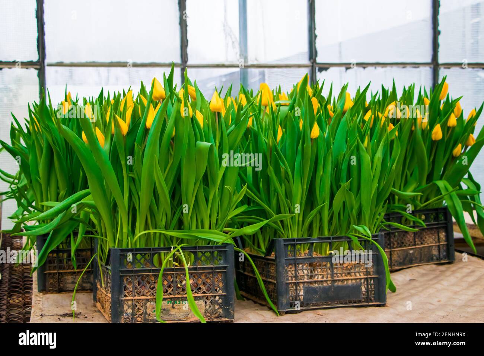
What's the distance between the label on crate at (175, 309) and the black plastic crate at (314, 276), in metres?
About 0.6 meters.
Depth estimate for the label on crate at (175, 309), please. I need it in metres.
It's 2.6 meters away.
How far off is the black plastic crate at (314, 276) from whoever took this picture, in metres?
Estimated at 2.9 meters.
how far behind point (130, 180), depth-wise, is point (412, 146), in metres?
That's about 0.9 meters.
